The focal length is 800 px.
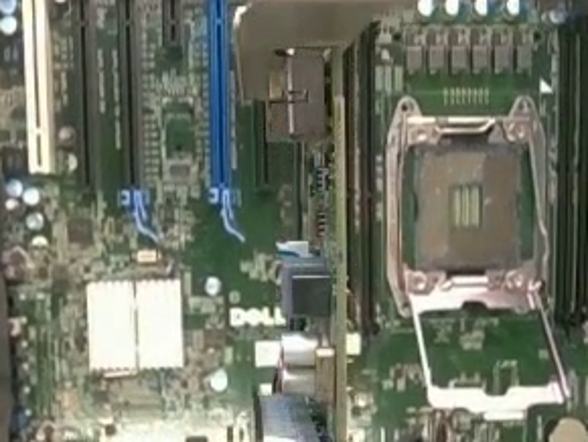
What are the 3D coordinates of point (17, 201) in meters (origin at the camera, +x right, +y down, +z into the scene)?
(-0.127, -0.009, 0.362)

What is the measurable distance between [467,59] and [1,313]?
9.45 inches

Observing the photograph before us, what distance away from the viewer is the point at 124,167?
14.36 inches

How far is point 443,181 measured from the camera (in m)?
0.382

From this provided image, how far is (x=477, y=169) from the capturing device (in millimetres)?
383

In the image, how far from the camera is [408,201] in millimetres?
381

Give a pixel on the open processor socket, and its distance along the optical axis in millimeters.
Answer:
[473, 215], 383 millimeters

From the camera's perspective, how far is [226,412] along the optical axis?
379 millimetres

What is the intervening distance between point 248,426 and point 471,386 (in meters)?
0.110

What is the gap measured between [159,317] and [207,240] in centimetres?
4.3

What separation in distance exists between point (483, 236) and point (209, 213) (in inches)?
5.12

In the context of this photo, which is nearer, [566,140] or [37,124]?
[37,124]

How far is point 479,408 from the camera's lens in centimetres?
33.6

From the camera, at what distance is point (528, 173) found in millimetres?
386

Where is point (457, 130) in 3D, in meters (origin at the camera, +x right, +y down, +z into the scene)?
(0.076, -0.042, 0.382)

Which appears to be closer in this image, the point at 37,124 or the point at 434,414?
the point at 37,124

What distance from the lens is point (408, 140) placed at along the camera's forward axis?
37.9 centimetres
